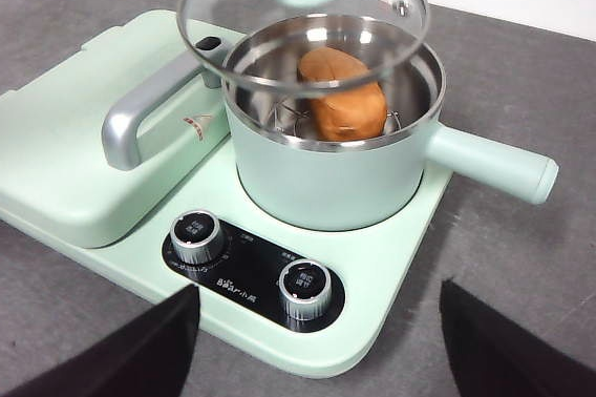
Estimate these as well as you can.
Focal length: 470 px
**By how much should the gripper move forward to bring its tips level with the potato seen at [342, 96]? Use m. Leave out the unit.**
0.219

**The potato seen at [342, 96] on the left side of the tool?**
no

